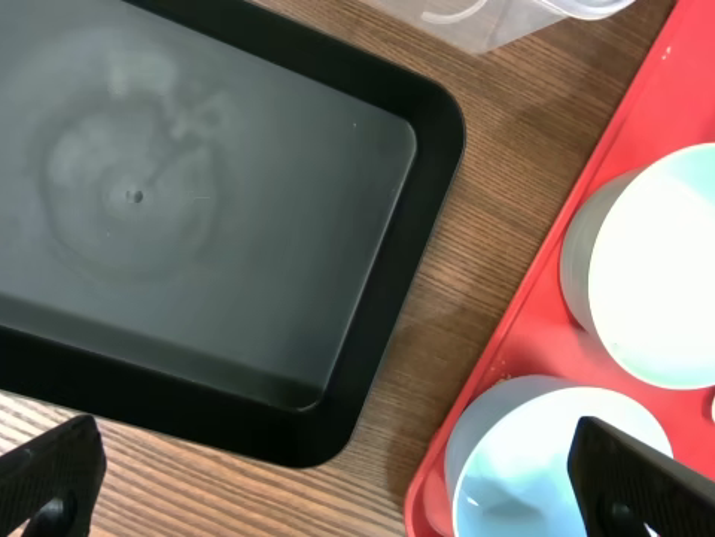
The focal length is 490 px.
To make more packing room between the gripper and the white cup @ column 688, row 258, which direction should the white cup be pushed, as seen from the camera, right or left?
=> right
If the white cup slid straight away from the gripper, which way would it move across this image, right or left?
=> right
